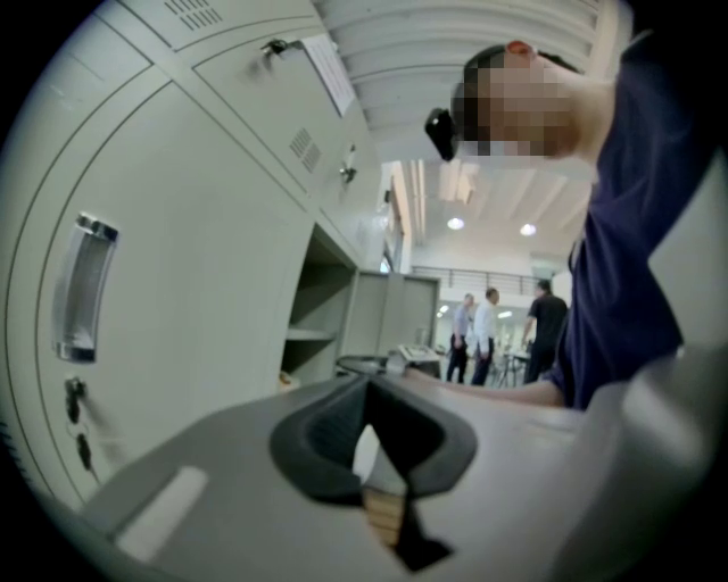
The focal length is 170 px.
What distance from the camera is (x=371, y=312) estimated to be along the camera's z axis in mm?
497

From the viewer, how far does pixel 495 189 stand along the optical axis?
3560 mm

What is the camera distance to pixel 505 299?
4735 millimetres

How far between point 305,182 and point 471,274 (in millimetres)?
6140

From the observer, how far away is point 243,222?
17.2 centimetres

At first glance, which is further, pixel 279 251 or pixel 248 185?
pixel 279 251

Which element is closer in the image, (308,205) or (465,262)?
(308,205)

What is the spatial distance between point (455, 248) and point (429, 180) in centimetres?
258.0

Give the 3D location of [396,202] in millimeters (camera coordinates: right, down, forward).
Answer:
(820, -2408, 4365)

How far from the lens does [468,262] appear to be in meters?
5.27

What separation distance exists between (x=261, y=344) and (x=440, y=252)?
6217 millimetres

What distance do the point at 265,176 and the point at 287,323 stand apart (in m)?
0.22

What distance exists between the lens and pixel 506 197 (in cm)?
365.6

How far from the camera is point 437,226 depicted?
5.52m

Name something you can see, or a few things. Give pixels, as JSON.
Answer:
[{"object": "shut locker doors", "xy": [192, 263]}]

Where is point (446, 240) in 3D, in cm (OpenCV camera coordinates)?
(280.1, -176.4, 557.5)

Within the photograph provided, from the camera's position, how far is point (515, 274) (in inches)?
182.03

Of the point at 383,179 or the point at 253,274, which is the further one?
the point at 383,179
